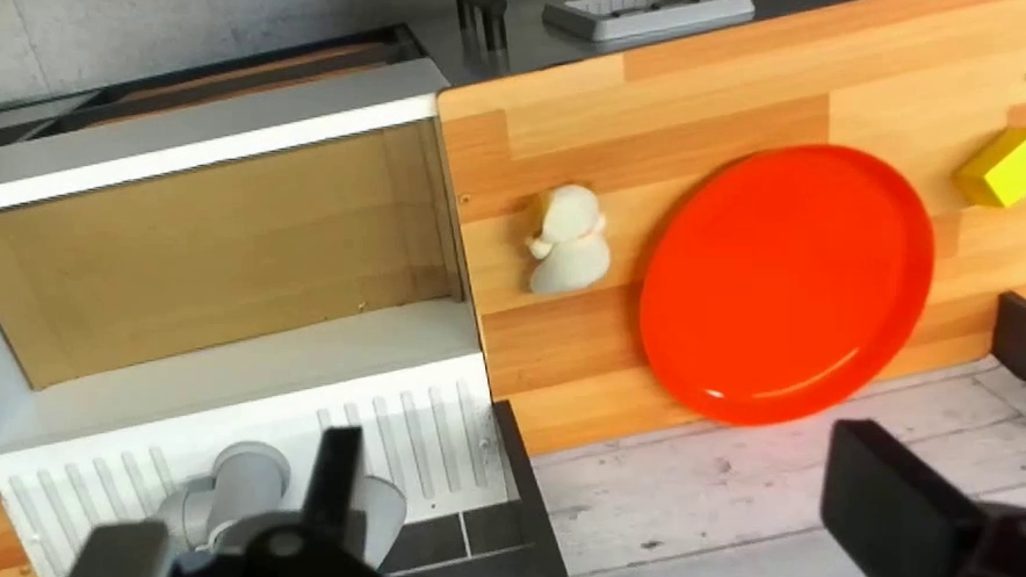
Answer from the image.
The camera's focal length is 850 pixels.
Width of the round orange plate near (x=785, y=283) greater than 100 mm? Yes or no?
yes
